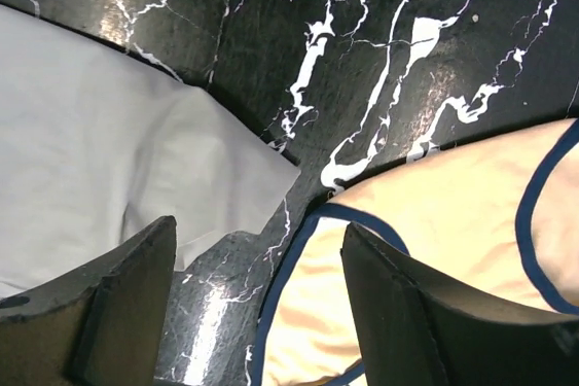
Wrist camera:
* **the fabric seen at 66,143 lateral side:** Left
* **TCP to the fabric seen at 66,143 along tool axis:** 64 mm
